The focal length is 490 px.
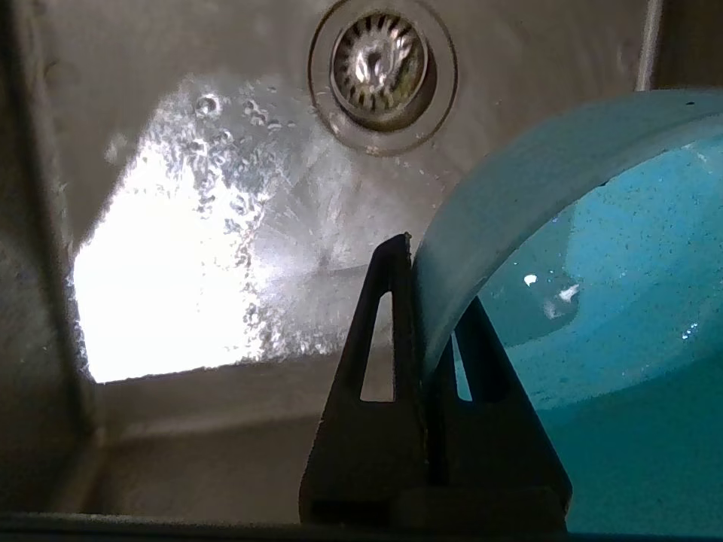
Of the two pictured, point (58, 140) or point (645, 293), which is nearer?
point (645, 293)

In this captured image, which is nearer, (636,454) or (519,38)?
(636,454)

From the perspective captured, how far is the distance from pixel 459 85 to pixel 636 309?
0.265 metres

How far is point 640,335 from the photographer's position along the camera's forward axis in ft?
0.569

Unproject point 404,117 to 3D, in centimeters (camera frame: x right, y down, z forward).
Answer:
(3.3, -11.9, 38.0)

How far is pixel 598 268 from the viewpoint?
0.548 ft

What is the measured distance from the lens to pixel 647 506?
0.495ft

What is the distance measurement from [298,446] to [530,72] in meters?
0.348

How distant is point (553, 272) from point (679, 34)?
0.344 m

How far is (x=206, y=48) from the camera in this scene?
33.6 centimetres

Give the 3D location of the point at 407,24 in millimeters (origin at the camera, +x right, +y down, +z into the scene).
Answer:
(34, -182, 363)

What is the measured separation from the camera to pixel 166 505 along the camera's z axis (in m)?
0.323

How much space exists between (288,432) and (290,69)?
0.277 m

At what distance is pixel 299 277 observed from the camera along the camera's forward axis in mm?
390

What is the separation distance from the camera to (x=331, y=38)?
354mm

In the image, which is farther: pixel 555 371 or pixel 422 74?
pixel 422 74

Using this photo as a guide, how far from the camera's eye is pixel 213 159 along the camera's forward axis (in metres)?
0.354

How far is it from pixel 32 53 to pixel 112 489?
0.290 metres

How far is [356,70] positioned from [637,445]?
0.996 ft

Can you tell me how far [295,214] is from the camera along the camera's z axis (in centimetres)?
37.8

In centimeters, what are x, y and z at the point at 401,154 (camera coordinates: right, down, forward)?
(3.1, -9.2, 38.6)
